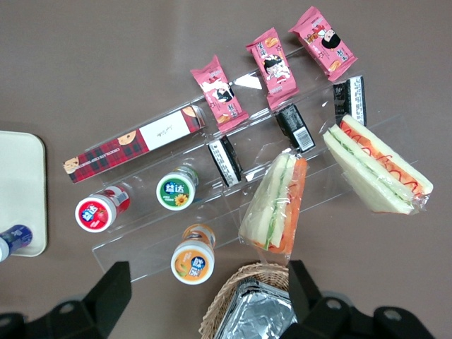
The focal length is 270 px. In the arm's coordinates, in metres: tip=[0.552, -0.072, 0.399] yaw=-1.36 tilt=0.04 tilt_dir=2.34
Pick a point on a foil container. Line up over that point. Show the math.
Foil container: at (258, 311)
Going straight down, the gripper lands at: (228, 179)
Error right in the picture ≈ 0.049 m
Error up in the picture ≈ -0.281 m
Picture right, in the arm's axes = (cos(yaw), sin(yaw)) = (cos(-1.36), sin(-1.36)) = (0.209, -0.978)
Picture up, in the arm's axes = (-sin(yaw), cos(yaw)) = (0.978, 0.209)
Move = error right · picture right + error up · picture up = 0.049 · (0.209, -0.978) + (-0.281) · (0.978, 0.209) = (-0.265, -0.107) m
Target = tip + move = (0.552, -0.072) + (-0.265, -0.107) = (0.287, -0.179) m
Length of the move = √((-0.265)² + (-0.107)²) = 0.286 m
Lined up before the move (within 0.02 m)? 0.286 ≥ 0.02, so no
